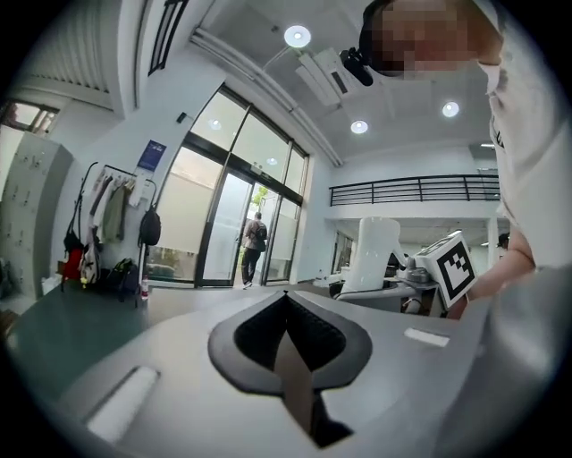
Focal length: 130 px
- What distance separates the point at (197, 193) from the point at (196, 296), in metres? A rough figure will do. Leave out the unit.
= 2.2
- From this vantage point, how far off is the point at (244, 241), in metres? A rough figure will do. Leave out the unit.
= 3.0
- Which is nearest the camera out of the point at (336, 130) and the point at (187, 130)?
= point at (187, 130)
